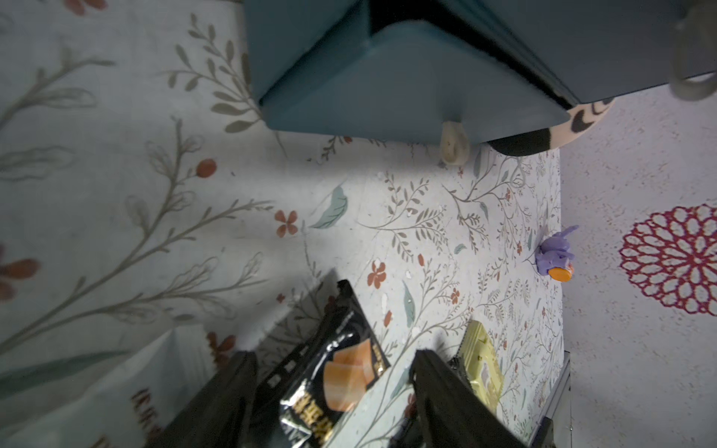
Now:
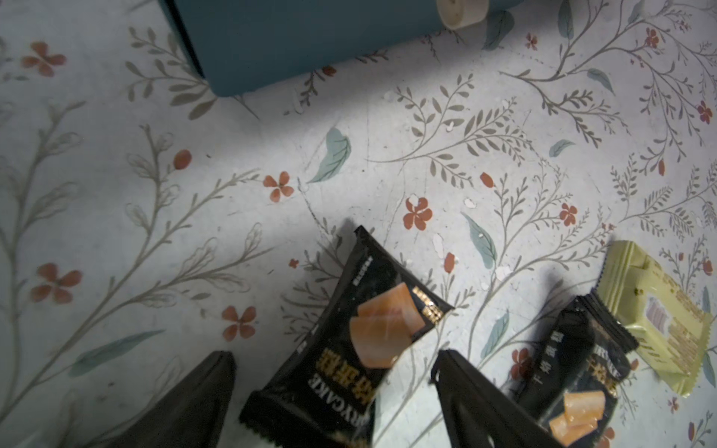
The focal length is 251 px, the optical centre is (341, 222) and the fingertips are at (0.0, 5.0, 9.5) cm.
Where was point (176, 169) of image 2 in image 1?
[197, 176]
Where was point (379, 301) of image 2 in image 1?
[350, 351]
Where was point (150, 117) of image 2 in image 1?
[186, 112]
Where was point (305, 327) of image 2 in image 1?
[274, 362]
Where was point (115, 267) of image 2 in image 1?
[90, 265]
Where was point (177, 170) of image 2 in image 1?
[198, 177]
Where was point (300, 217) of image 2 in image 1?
[296, 256]
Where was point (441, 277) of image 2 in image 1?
[380, 330]
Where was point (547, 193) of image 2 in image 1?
[448, 279]
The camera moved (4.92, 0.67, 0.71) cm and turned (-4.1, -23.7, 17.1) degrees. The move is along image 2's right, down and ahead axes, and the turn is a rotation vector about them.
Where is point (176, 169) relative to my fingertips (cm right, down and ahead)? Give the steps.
In image 1: (197, 176)
Lens distortion: small
Corrected for the turn = (197, 176) rotated by (4.1, 23.7, -17.1) degrees = (304, 190)
Shift in x = 304 - 176 = 128 px
Pixels from centre = 304 - 341 = -37 px
Depth = (focal length × move right - pixels from centre × move ahead) / shift = (251 × 4.92 - (-37) × 0.71) / 128 = (1234.92 - (-26.27)) / 128 = 1261.19 / 128 = 9.9 cm
Right of the camera ≈ -6.4 cm
Down from the camera ≈ -1.9 cm
Offset = (right, down, depth) - fingertips = (-6.4, -1.9, 9.9) - (0.0, 5.0, 9.5) = (-6.4, -6.9, 0.4) cm
If I closed now, would that point be between the fingertips? no
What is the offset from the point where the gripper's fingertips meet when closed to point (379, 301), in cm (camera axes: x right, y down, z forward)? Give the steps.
In image 1: (350, 351)
Lens distortion: small
Corrected for the turn = (350, 351) rotated by (4.1, 23.7, -17.1) degrees = (500, 320)
Shift in x = 500 - 379 = 121 px
Pixels from centre = 500 - 341 = 159 px
Depth = (focal length × move right - pixels from centre × move ahead) / shift = (251 × 4.92 - 159 × 0.71) / 121 = (1234.92 - 112.89) / 121 = 1122.03 / 121 = 9.3 cm
Right of the camera ≈ 1.4 cm
Down from the camera ≈ 2.7 cm
Offset = (right, down, depth) - fingertips = (1.4, 2.7, 9.3) - (0.0, 5.0, 9.5) = (1.4, -2.3, -0.2) cm
If I closed now, would that point be between the fingertips? no
